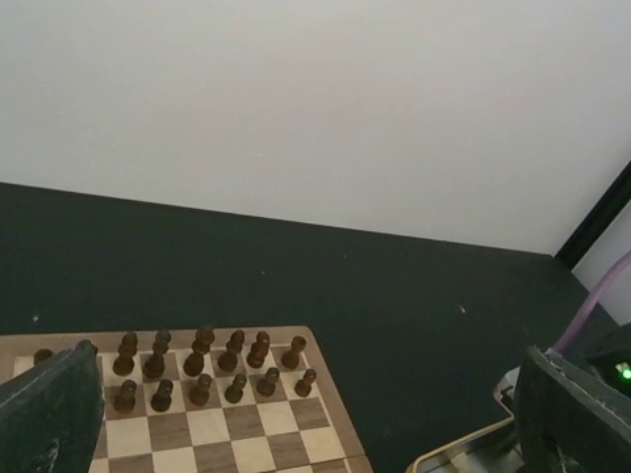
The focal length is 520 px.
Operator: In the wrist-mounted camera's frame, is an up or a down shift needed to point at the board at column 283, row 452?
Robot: Down.
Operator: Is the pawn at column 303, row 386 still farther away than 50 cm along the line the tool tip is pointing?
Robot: No.
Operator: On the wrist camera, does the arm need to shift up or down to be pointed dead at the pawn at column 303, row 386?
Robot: Down.
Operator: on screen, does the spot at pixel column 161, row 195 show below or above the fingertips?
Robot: Above.
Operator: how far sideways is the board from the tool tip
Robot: Left 2.3 cm.
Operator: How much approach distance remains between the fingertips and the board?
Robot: 21.3 cm.
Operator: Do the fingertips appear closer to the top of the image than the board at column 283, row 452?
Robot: Yes.
